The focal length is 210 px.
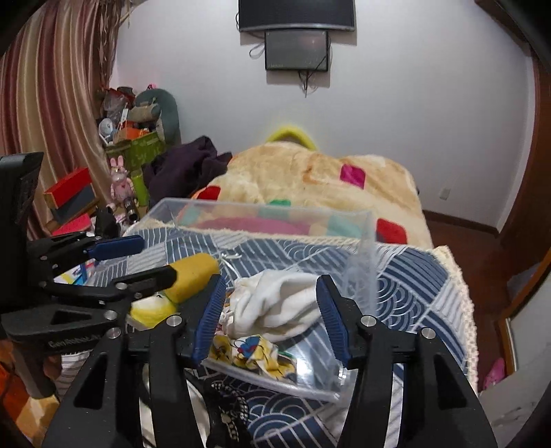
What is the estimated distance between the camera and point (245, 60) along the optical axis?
1111 mm

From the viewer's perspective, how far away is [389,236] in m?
0.440

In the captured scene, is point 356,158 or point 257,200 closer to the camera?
point 257,200

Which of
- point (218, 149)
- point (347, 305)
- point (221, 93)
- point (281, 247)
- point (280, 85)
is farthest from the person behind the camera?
point (218, 149)

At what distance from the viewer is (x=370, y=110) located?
44.27 inches

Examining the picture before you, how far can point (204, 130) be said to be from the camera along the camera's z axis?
151.1 centimetres

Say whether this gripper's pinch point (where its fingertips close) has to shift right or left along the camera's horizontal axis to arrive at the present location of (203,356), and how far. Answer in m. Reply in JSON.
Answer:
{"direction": "left", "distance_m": 0.027}

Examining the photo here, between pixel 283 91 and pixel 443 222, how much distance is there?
1647 millimetres

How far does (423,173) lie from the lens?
1.243 m

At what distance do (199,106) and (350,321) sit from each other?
1.741 m

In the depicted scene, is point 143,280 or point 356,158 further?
point 356,158

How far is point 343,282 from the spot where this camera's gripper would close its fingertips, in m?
0.122

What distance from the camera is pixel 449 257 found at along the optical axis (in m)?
0.225

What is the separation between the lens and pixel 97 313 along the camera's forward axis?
78 millimetres

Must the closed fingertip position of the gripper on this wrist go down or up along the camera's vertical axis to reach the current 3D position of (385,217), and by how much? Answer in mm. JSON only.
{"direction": "up", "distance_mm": 68}

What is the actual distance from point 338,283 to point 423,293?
9.7cm

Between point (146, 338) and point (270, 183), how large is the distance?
24.23 inches

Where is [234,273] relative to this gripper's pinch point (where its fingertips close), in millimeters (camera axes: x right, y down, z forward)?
(-42, 16, 116)

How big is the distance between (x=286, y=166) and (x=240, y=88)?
3.299 ft

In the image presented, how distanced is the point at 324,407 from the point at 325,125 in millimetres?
1470

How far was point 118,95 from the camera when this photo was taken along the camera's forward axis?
1219 mm

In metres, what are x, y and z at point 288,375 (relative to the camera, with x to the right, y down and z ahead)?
(0.011, 0.087, 0.105)

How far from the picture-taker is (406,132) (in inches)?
44.06

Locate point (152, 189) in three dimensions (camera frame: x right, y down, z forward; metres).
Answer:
(-0.411, -0.140, 0.655)

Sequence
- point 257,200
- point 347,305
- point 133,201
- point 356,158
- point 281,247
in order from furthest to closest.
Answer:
point 133,201, point 356,158, point 257,200, point 281,247, point 347,305

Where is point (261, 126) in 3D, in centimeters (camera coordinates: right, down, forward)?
(-5.6, -73.5, 139.9)
